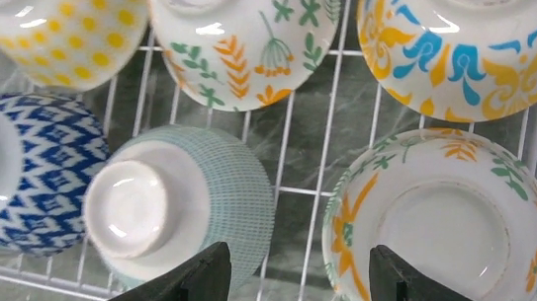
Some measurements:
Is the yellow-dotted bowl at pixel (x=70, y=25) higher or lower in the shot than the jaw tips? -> higher
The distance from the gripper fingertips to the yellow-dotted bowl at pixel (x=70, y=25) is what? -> approximately 21.5 centimeters
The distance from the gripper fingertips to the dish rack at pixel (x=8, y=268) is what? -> approximately 33.1 centimeters
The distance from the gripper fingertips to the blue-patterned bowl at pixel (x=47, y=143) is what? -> approximately 18.8 centimeters
